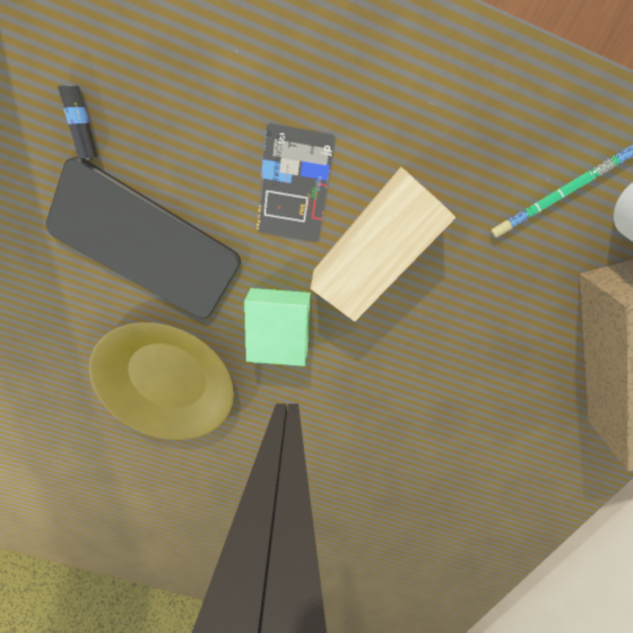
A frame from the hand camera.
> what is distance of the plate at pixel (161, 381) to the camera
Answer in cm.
42 centimeters
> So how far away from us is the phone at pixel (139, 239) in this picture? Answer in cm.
35 centimeters
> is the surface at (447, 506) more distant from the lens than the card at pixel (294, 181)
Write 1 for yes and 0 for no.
1
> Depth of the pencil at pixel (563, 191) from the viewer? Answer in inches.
12 inches
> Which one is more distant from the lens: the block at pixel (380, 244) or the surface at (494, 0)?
The surface at (494, 0)
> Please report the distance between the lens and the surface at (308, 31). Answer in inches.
11 inches
